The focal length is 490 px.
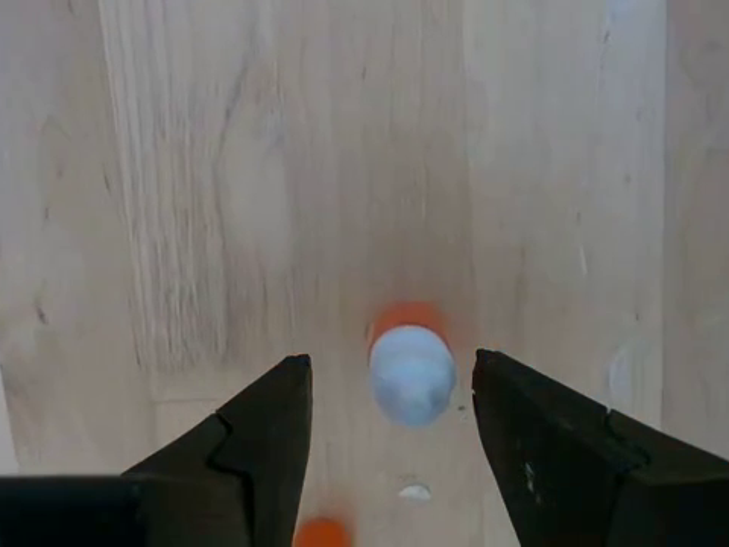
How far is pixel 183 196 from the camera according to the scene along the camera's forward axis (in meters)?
0.13

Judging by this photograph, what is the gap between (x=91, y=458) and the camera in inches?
5.75

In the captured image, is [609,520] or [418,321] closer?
[609,520]

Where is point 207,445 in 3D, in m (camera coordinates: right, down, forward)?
(-0.021, 0.023, 0.063)

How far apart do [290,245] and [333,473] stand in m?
0.07

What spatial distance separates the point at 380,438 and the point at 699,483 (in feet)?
0.32

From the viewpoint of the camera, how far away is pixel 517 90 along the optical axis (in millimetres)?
123

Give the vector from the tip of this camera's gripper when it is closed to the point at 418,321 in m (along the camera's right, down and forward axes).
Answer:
(0.009, -0.007, 0.023)

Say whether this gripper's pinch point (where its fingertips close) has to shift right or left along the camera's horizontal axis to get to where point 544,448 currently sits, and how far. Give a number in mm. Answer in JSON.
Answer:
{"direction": "right", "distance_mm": 22}

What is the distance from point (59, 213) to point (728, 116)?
0.575 feet

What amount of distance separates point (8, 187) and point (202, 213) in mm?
59

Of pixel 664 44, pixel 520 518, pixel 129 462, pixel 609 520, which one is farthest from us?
pixel 129 462

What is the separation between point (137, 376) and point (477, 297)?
100 mm

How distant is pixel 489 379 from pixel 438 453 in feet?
0.17

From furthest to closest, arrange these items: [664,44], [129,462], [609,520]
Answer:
[129,462], [664,44], [609,520]

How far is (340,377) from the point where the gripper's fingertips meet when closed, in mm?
31

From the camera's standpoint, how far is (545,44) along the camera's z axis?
12.1cm

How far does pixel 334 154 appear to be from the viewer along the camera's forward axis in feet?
0.42

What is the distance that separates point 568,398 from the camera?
80 mm

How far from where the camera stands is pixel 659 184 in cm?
12.3

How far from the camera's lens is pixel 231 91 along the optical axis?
128 mm

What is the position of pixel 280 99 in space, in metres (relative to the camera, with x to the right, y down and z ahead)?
(-0.022, -0.045, 0.127)

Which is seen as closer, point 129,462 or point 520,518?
point 520,518

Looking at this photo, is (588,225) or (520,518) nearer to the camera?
(520,518)

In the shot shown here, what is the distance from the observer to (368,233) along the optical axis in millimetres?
131

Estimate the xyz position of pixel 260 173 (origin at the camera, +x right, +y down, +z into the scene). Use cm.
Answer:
(-2.8, -2.7, 13.0)

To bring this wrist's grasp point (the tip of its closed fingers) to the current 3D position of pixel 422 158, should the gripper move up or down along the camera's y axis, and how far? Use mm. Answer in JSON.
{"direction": "up", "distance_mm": 50}
